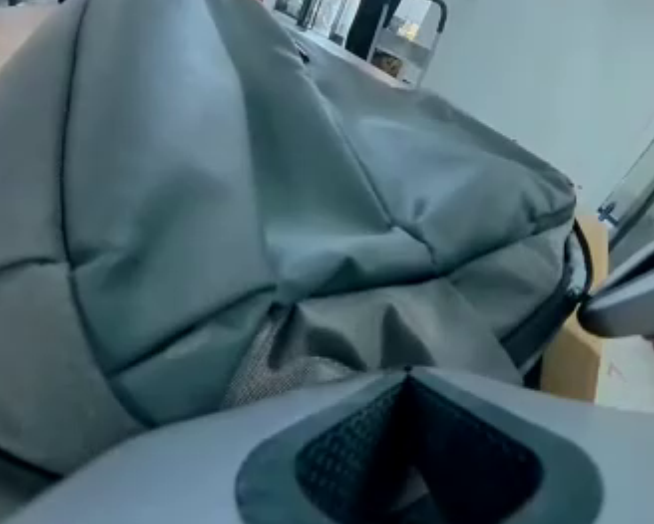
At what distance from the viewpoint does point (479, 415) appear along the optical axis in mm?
70

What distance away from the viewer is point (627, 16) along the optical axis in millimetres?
1044

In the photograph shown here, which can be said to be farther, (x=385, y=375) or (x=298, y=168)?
(x=298, y=168)

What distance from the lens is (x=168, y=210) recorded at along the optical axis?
8.0 centimetres

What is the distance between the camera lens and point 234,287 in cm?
8.4

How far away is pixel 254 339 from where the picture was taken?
3.65 inches

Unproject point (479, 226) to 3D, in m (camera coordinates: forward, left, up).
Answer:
(0.154, -0.086, 0.019)

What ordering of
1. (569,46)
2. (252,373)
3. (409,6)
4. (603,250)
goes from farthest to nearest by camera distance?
1. (409,6)
2. (569,46)
3. (603,250)
4. (252,373)

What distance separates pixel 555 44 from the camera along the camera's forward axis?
154.3 centimetres

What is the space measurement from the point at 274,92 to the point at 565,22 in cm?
281.1

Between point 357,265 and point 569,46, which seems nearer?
point 357,265

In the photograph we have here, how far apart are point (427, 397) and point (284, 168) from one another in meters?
0.132

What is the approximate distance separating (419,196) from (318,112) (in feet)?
0.277

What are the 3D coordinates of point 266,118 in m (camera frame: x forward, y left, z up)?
(0.175, 0.040, 0.086)

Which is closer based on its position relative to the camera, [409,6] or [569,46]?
[569,46]

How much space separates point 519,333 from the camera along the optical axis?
0.439 feet

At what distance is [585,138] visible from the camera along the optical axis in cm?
167.8

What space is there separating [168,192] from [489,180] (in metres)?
0.180

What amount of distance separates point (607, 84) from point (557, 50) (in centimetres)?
49.7

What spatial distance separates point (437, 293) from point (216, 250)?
9.3cm

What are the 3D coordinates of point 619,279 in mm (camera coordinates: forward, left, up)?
(141, -189, -19)

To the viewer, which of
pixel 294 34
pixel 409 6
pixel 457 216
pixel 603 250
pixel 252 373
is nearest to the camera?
pixel 252 373

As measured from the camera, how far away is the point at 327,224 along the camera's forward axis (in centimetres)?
14.7
